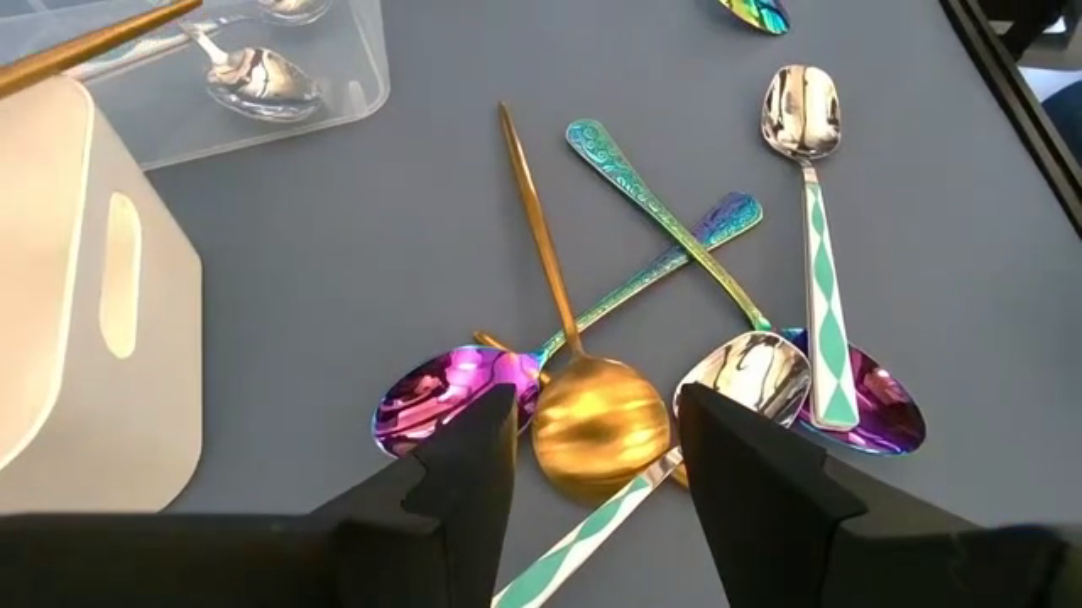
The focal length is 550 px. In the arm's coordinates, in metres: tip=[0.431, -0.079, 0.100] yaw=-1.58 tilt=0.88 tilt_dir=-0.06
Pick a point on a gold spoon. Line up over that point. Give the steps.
Gold spoon: pixel (599, 428)
Where the gripper would land: (556, 505)
Offset right in the image ~ 0.015 m
Offset up in the image ~ 0.023 m
Image right, in the arm's axes = (cos(yaw), sin(yaw)) = (cos(-1.58), sin(-1.58)) = (-0.009, -1.000)
Image up, in the arm's axes = (-sin(yaw), cos(yaw)) = (1.000, -0.009)
Move = offset right * image right + offset up * image up = 0.015 * (-0.009, -1.000) + 0.023 * (1.000, -0.009) = (0.023, -0.015) m
Target = tip + move = (0.431, -0.079) + (0.023, -0.015) = (0.454, -0.094) m
Distance to move = sqrt(0.023**2 + (-0.015)**2) = 0.027 m
Lined up already (within 0.02 m)? 0.027 >= 0.02, so no
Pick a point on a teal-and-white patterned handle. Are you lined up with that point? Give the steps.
Teal-and-white patterned handle: pixel (836, 414)
Where the gripper would land: (556, 505)
Offset right in the image ~ 0.103 m
Offset up in the image ~ 0.029 m
Image right, in the arm's axes = (cos(yaw), sin(yaw)) = (cos(-1.58), sin(-1.58)) = (-0.009, -1.000)
Image up, in the arm's axes = (-sin(yaw), cos(yaw)) = (1.000, -0.009)
Move = offset right * image right + offset up * image up = 0.103 * (-0.009, -1.000) + 0.029 * (1.000, -0.009) = (0.028, -0.103) m
Target = tip + move = (0.431, -0.079) + (0.028, -0.103) = (0.459, -0.182) m
Distance to move = sqrt(0.028**2 + (-0.103)**2) = 0.107 m
Lined up (within 0.02 m)? 0.107 >= 0.02, so no
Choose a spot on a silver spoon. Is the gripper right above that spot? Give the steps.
Silver spoon: pixel (257, 83)
Where the gripper would land: (556, 505)
Offset right in the image ~ -0.143 m
Offset up in the image ~ 0.184 m
Image right, in the arm's axes = (cos(yaw), sin(yaw)) = (cos(-1.58), sin(-1.58)) = (-0.009, -1.000)
Image up, in the arm's axes = (-sin(yaw), cos(yaw)) = (1.000, -0.009)
Move = offset right * image right + offset up * image up = -0.143 * (-0.009, -1.000) + 0.184 * (1.000, -0.009) = (0.185, 0.141) m
Target = tip + move = (0.431, -0.079) + (0.185, 0.141) = (0.616, 0.062) m
Distance to move = sqrt(0.185**2 + 0.141**2) = 0.233 m
Lined up (within 0.02 m)? 0.233 >= 0.02, so no
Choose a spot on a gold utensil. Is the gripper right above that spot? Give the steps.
Gold utensil: pixel (43, 61)
Where the gripper would land: (556, 505)
Offset right in the image ~ -0.169 m
Offset up in the image ~ 0.116 m
Image right, in the arm's axes = (cos(yaw), sin(yaw)) = (cos(-1.58), sin(-1.58)) = (-0.009, -1.000)
Image up, in the arm's axes = (-sin(yaw), cos(yaw)) = (1.000, -0.009)
Move = offset right * image right + offset up * image up = -0.169 * (-0.009, -1.000) + 0.116 * (1.000, -0.009) = (0.118, 0.168) m
Target = tip + move = (0.431, -0.079) + (0.118, 0.168) = (0.549, 0.089) m
Distance to move = sqrt(0.118**2 + 0.168**2) = 0.205 m
Lined up (within 0.02 m)? 0.205 >= 0.02, so no
